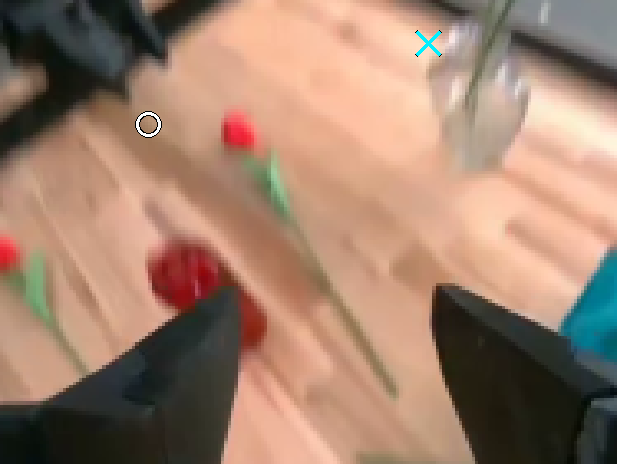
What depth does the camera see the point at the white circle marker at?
Around 605 millimetres.

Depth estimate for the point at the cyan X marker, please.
Around 558 millimetres.

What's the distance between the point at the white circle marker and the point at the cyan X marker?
Around 350 millimetres.

